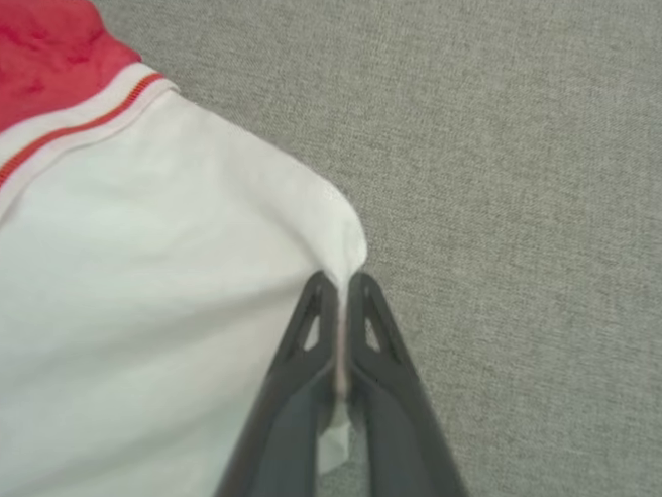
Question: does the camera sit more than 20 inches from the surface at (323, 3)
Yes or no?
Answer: No.

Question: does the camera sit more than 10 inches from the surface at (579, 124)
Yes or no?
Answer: No.

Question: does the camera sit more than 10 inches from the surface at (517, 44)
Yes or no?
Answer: No.

